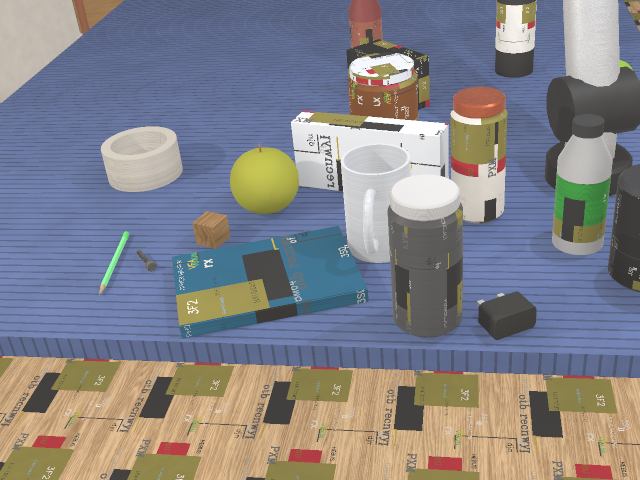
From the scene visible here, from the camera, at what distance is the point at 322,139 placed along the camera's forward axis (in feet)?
3.29

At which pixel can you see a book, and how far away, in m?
(265, 281), 0.852 m

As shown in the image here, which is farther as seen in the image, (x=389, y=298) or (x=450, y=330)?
(x=389, y=298)

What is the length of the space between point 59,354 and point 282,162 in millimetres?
330

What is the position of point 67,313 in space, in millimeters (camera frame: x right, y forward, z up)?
(-265, 862, -77)

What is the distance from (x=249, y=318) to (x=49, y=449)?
53.66 inches

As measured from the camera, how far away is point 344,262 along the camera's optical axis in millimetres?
869

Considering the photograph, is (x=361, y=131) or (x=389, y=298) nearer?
(x=389, y=298)

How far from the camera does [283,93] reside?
1330 mm

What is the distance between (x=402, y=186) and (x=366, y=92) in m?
0.32

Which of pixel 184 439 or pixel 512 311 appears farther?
pixel 184 439

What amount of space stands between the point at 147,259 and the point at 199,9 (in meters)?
1.01

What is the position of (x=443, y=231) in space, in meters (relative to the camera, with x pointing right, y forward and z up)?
(0.107, 0.710, 0.007)

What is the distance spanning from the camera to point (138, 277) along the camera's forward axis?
2.981ft

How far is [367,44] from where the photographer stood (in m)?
1.26

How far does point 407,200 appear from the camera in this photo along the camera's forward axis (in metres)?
0.71

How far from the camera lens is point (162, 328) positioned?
32.50 inches

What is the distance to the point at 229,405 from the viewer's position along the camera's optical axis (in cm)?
204.5
